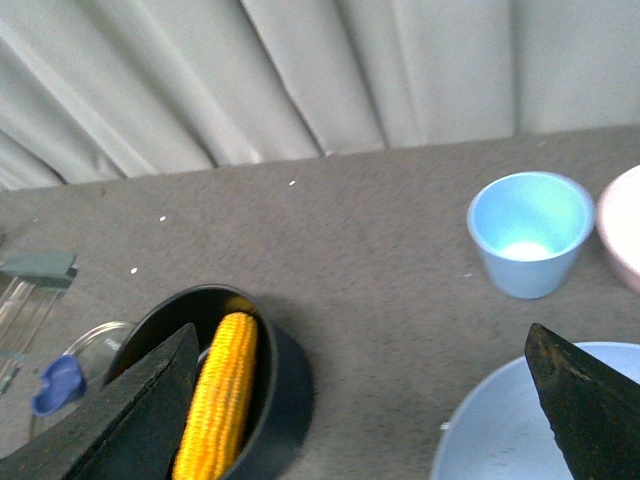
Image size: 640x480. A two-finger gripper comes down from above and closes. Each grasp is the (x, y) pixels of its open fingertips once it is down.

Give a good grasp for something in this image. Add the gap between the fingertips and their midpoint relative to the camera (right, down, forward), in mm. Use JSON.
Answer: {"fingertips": [[52, 430], [94, 353]], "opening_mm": 84, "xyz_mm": [-273, 162, 437]}

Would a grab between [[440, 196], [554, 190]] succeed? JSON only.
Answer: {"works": false, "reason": "slips"}

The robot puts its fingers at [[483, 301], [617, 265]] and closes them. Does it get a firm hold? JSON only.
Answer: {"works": false, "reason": "slips"}

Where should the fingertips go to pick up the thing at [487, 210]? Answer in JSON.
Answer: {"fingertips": [[464, 238], [597, 237]]}

